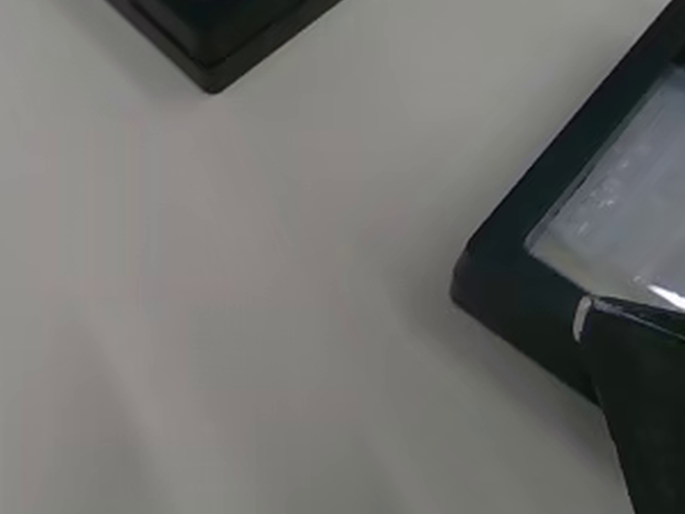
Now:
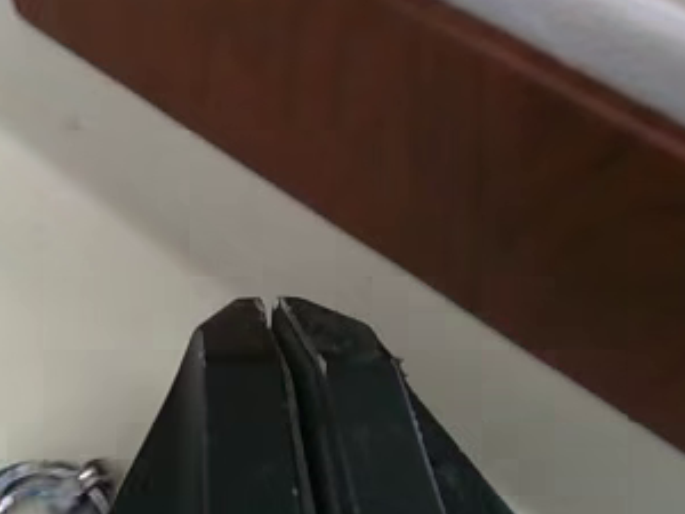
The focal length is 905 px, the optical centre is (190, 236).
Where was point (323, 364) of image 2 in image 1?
on the gripper
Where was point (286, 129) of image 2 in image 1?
out of view
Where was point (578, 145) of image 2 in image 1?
out of view
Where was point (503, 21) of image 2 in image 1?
out of view
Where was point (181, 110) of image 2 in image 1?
out of view
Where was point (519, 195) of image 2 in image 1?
out of view
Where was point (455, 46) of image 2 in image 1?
out of view
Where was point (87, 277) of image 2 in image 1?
out of view
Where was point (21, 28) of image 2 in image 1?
out of view
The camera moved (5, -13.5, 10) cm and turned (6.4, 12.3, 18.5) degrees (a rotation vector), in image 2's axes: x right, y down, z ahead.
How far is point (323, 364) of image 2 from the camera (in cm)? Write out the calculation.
Same point in image 1: it moves with the camera, so can't triangulate
Depth by eye ≈ 7.6 cm
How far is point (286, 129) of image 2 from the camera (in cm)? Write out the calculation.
Same point in image 1: out of view, so can't triangulate
Depth by eye ≈ 12.9 cm
